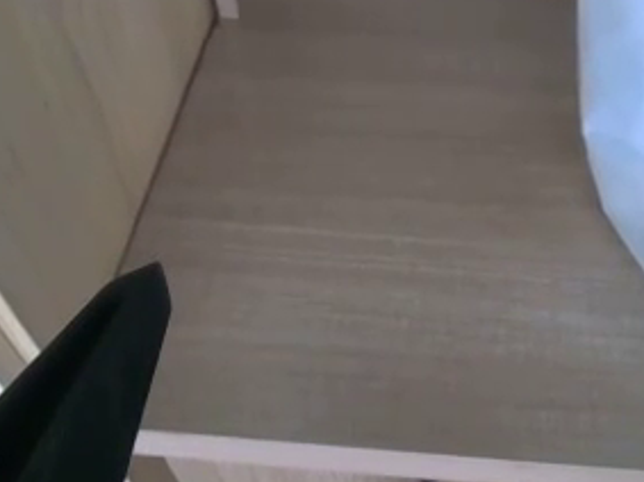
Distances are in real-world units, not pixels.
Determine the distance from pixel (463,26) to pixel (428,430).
It comes to 32.0 centimeters.
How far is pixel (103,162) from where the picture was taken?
About 40.2 centimeters.
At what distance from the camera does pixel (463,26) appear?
Somewhere near 54.7 centimeters.
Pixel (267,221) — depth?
About 43.8 centimeters.
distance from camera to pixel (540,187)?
It's about 44.2 centimeters away.
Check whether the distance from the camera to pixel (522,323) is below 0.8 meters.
yes
